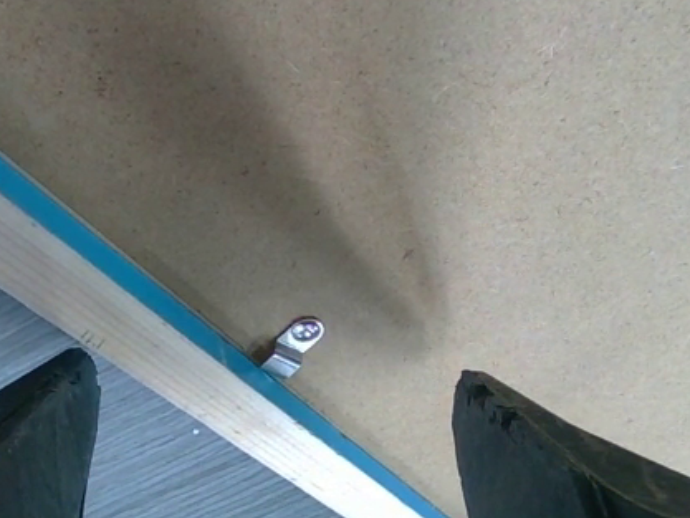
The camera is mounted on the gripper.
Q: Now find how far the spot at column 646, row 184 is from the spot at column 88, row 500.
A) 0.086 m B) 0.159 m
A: B
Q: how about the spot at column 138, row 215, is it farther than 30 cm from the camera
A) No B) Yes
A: A
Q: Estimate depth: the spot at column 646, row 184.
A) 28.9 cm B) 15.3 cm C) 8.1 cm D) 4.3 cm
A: B
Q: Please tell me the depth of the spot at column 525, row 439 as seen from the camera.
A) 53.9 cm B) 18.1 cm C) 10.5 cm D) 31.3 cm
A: C
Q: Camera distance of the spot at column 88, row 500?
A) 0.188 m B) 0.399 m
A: A
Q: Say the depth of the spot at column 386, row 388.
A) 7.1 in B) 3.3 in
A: A
